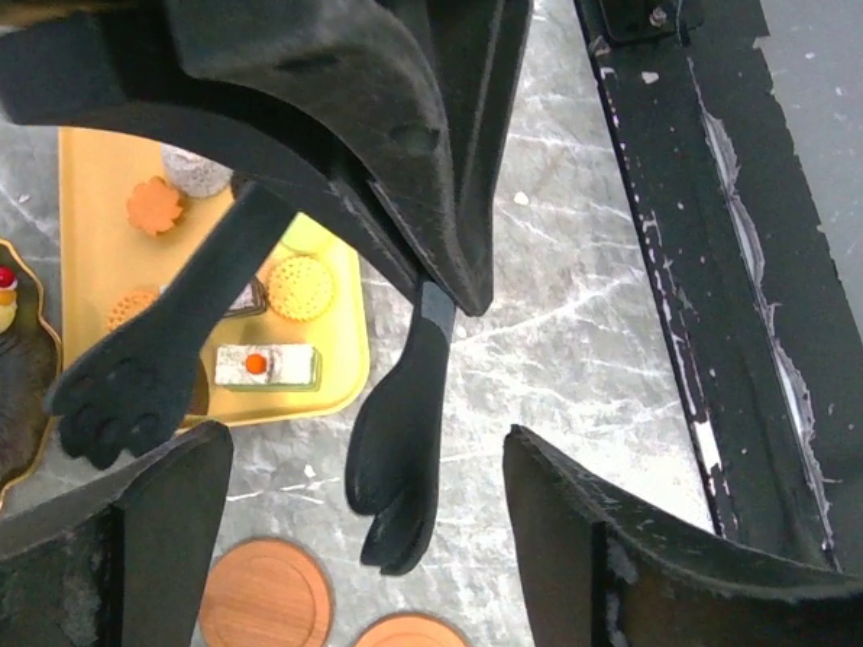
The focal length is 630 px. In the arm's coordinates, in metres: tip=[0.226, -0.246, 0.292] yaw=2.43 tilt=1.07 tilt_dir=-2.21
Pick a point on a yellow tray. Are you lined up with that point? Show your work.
Yellow tray: at (118, 261)
Spot straight below the gripper: (365, 424)
Offset right in the picture ≈ -0.239 m
Offset up in the picture ≈ 0.139 m
Picture right, in the arm's axes = (cos(yaw), sin(yaw)) = (cos(2.43), sin(2.43)) = (-0.757, 0.653)
Picture up, in the arm's axes = (-sin(yaw), cos(yaw)) = (-0.653, -0.757)
Move = offset right · picture right + offset up · picture up = -0.239 · (-0.757, 0.653) + 0.139 · (-0.653, -0.757) = (0.090, -0.261) m
New position = tip + move = (0.226, -0.246) + (0.090, -0.261) = (0.316, -0.507) m
Length of the move = √(0.090² + (-0.261)²) = 0.276 m
Lined up (within 0.02 m)? 0.276 ≥ 0.02, so no
